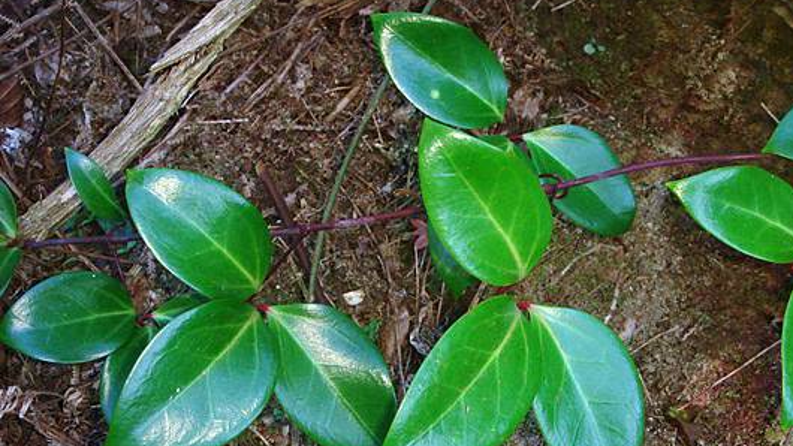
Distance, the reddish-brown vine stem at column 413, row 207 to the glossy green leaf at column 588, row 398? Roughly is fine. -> 11 centimetres.
